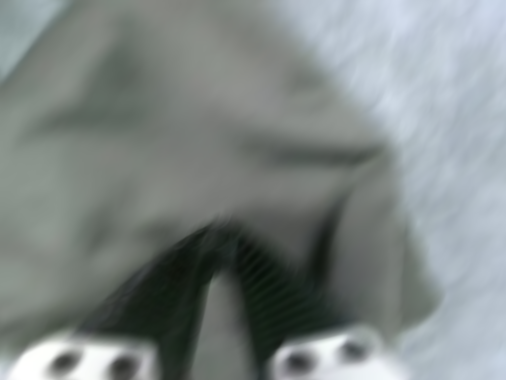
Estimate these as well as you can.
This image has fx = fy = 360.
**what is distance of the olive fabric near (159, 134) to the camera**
130 millimeters

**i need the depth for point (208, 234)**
123 millimeters

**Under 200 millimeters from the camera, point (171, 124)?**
yes

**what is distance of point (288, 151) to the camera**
134 millimeters

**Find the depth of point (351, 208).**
143 millimeters

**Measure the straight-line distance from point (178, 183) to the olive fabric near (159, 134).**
20 millimeters

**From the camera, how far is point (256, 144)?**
132 millimeters

